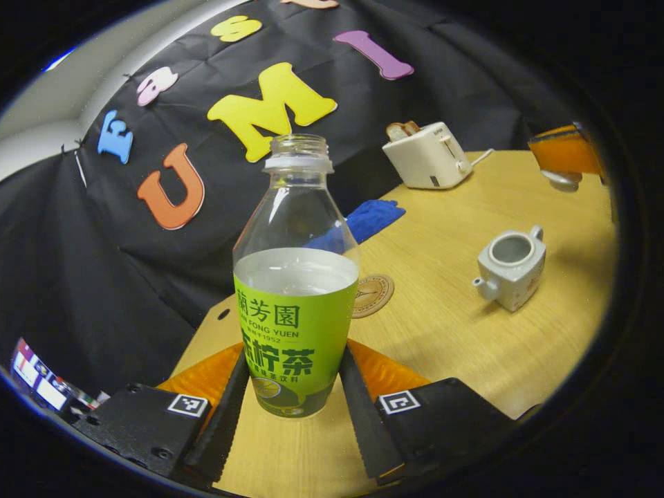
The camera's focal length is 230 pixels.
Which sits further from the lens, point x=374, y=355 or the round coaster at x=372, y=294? The round coaster at x=372, y=294.
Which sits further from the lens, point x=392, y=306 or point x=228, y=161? Point x=228, y=161.
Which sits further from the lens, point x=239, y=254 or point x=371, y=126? Point x=371, y=126.
